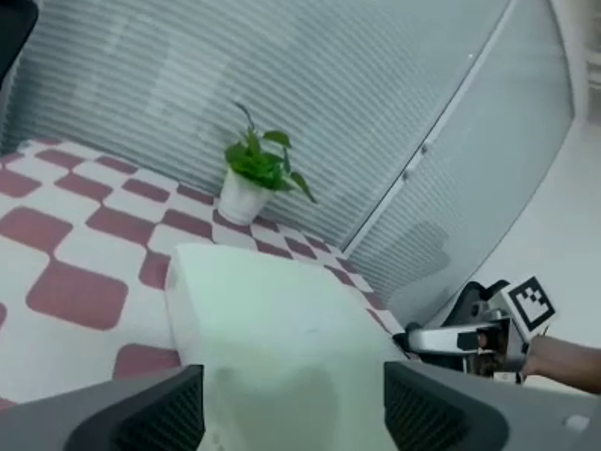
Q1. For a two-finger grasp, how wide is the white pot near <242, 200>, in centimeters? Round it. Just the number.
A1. 8

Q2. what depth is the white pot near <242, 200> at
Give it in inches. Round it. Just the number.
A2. 17

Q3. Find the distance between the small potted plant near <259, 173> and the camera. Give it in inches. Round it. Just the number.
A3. 16

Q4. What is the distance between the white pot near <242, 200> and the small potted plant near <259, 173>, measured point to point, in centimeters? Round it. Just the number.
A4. 6

